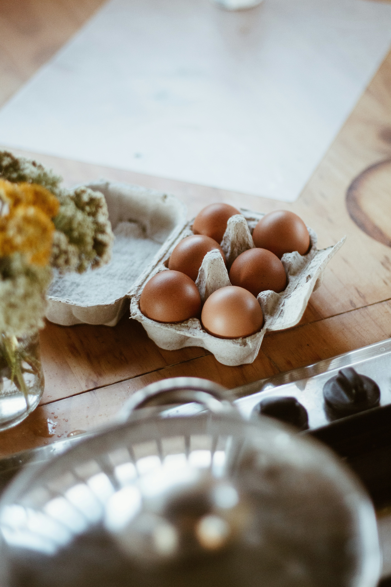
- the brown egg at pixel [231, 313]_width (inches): 1.7
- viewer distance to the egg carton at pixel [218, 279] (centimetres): 58.7
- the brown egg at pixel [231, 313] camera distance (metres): 0.559
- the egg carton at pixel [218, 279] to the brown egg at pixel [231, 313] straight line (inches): 1.5
